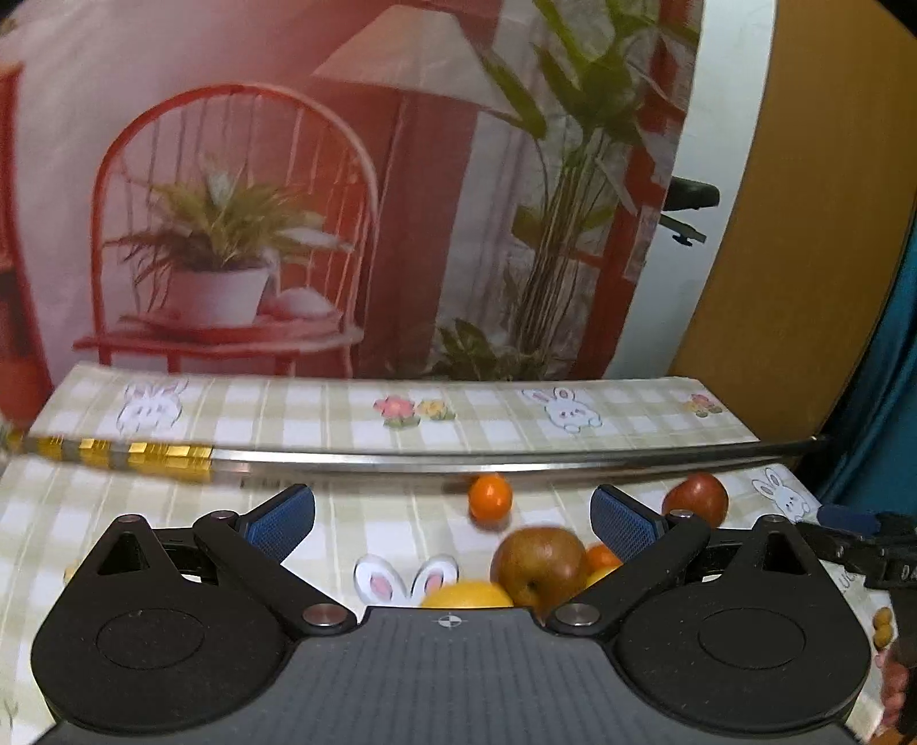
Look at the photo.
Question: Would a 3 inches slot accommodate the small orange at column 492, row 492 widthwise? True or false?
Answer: true

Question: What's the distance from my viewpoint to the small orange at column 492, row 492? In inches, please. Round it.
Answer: 13 inches

